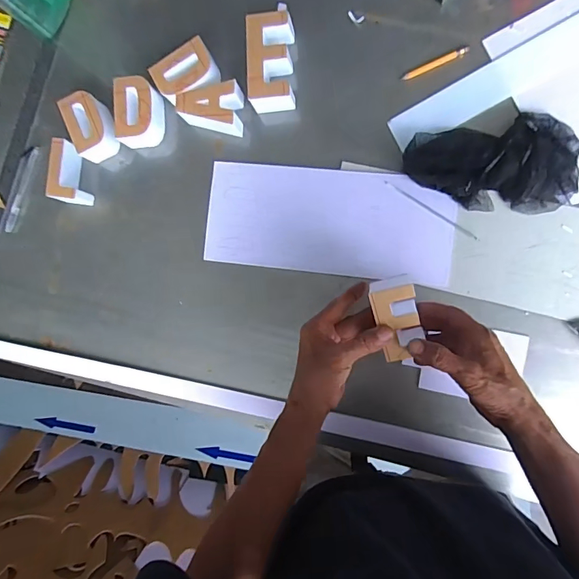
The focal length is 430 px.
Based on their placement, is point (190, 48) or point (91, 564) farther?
point (91, 564)

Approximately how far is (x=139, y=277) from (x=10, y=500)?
3.383 ft

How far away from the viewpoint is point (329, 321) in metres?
0.485

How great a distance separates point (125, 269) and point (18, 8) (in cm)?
38.9

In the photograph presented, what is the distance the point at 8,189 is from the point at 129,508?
3.200 feet

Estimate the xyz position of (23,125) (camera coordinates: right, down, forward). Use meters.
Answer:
(-0.409, -0.251, 0.685)

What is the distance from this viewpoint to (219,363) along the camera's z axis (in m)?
0.614

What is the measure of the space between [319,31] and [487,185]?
31.6cm

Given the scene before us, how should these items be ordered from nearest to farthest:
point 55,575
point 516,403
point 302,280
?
point 516,403 → point 302,280 → point 55,575

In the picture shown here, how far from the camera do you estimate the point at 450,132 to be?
0.559 m

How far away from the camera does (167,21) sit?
68.0 centimetres

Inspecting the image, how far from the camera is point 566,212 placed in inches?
20.80

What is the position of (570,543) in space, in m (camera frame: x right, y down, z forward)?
(0.253, 0.229, 0.368)

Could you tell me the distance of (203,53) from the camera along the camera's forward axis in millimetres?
593

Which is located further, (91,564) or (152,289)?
(91,564)

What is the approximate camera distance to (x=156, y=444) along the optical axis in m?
1.378

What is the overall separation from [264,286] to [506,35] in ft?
1.480

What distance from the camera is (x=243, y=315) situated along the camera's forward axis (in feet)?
2.019

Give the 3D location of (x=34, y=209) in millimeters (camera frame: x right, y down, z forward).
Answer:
(-396, -121, 683)

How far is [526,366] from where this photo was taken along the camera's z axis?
1.797 feet

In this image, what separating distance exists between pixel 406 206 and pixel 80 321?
0.500 m

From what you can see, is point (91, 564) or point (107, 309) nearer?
point (107, 309)

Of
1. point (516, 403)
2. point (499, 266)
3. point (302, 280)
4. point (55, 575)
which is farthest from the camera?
point (55, 575)
